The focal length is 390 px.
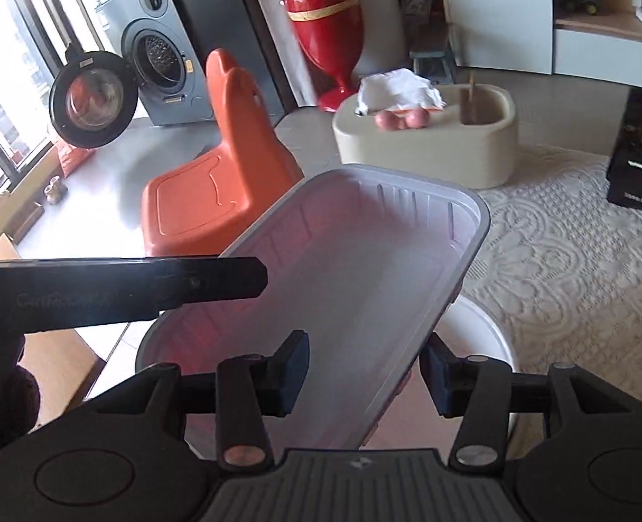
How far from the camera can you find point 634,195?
38.0 centimetres

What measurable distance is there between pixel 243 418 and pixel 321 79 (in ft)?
5.392

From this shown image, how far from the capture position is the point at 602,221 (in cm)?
40.1

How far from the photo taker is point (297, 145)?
1.451 m

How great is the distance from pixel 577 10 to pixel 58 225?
8.906 ft

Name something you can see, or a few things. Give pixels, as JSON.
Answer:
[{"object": "white bowl", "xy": [484, 340]}]

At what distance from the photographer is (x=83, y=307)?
108 millimetres

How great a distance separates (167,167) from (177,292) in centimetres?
177.1

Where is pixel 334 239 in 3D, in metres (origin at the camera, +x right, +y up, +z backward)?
(0.007, 0.012, -0.211)

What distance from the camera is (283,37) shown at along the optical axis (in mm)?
1361

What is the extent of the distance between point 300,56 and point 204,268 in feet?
4.905

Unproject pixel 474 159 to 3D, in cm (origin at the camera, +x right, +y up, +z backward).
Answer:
(18.9, 12.5, -45.1)

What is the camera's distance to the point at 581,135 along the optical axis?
3.567ft

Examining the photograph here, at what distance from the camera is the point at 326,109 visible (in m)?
1.493

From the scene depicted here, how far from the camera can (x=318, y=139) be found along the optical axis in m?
1.436

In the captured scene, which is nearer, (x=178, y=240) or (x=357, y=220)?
(x=357, y=220)

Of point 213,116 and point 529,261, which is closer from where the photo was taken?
point 529,261
